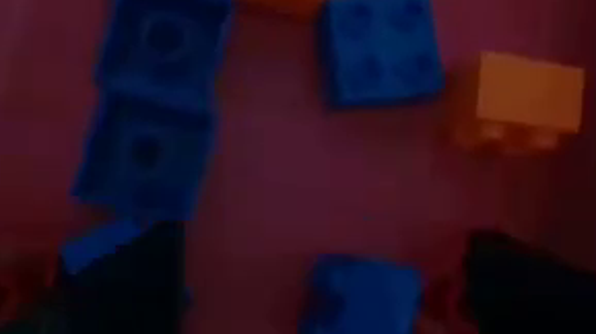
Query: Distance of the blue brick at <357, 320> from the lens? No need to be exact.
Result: 179 mm
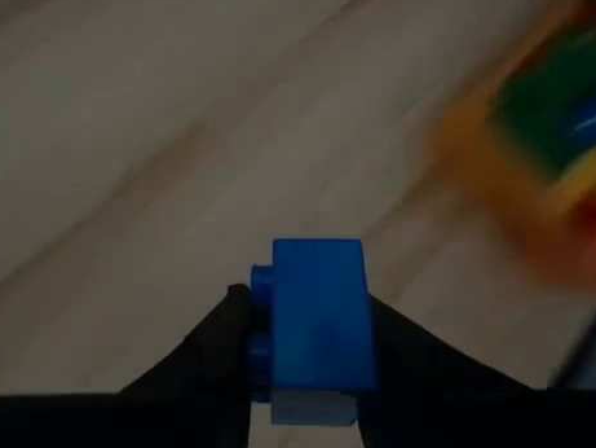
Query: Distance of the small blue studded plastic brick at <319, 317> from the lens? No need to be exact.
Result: 82 mm
